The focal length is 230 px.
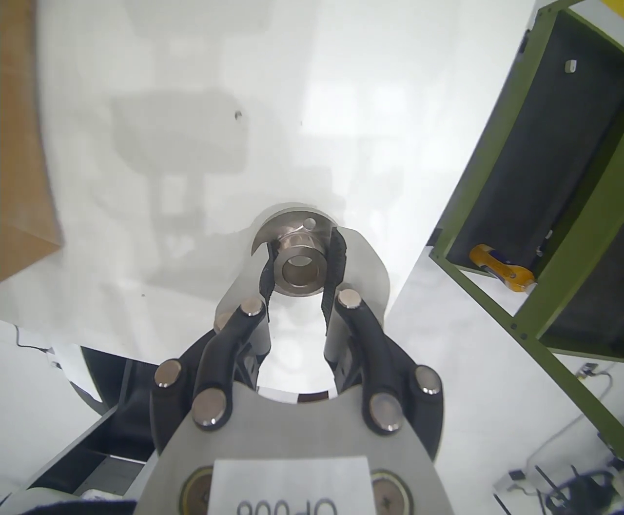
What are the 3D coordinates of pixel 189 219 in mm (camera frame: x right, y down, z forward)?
(-72, -19, 145)

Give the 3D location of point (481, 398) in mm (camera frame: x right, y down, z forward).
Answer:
(938, 785, 1155)

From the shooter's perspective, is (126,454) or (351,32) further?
(126,454)

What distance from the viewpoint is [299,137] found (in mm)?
124

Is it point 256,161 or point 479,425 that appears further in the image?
point 479,425

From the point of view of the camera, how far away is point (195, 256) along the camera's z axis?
0.156 metres

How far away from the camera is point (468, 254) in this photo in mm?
669

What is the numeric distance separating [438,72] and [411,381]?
0.139 metres

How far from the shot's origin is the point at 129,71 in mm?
112

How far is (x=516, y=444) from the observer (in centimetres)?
135.0

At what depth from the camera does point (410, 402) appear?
0.062 metres

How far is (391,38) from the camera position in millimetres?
104

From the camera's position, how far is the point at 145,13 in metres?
0.101

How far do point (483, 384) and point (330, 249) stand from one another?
58.91 inches

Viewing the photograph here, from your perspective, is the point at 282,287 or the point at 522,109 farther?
the point at 522,109

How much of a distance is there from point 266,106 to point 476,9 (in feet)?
0.368

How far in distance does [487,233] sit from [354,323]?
2.490 feet
